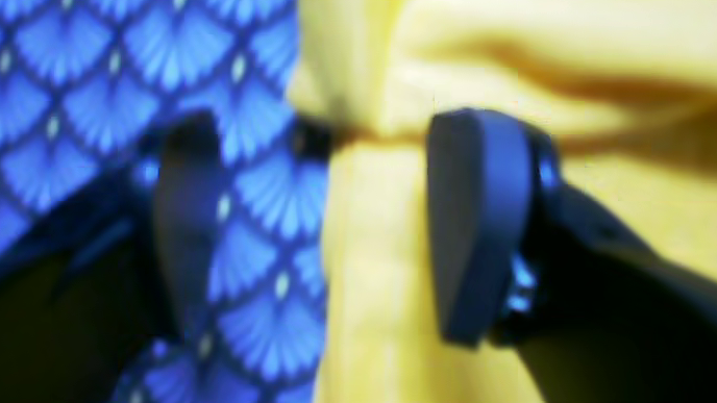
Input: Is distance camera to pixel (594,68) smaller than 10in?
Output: yes
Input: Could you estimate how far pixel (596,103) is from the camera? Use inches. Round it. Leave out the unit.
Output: 5
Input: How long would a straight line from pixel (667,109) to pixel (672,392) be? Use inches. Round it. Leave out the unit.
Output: 3
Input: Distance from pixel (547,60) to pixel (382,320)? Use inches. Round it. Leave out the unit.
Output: 3
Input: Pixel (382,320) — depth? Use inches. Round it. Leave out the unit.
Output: 5
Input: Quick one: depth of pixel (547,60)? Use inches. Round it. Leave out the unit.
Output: 5
